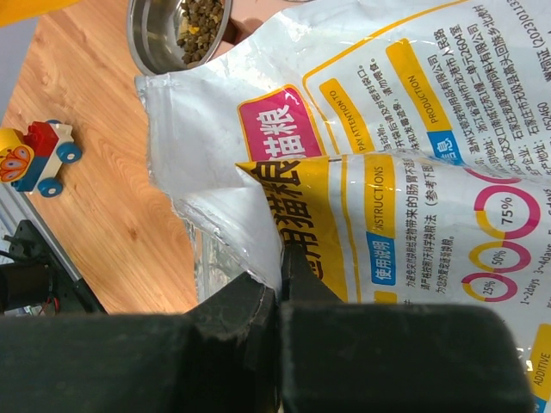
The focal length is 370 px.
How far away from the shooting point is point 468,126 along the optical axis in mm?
129

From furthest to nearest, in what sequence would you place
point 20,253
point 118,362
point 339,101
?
point 20,253
point 339,101
point 118,362

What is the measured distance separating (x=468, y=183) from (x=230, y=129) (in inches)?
3.70

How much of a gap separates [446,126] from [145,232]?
0.391m

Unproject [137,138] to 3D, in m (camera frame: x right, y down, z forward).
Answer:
(-0.165, -0.083, 0.455)

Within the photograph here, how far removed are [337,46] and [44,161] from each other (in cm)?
48.3

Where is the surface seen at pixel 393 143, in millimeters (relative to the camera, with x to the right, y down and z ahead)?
(47, -25, 143)

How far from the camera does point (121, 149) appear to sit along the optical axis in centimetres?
47.1

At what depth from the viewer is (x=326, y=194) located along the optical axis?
0.411ft

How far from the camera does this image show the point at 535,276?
11.7cm

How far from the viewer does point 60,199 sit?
1.776 ft

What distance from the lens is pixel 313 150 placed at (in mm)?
153

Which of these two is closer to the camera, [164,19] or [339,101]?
[339,101]

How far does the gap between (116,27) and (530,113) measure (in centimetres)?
48.9

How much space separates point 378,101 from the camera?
0.460 feet

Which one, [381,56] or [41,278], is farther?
[41,278]

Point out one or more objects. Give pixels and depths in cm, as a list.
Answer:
- crinkly white-and-yellow bag (455, 130): 13.1 cm

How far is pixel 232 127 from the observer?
156 mm
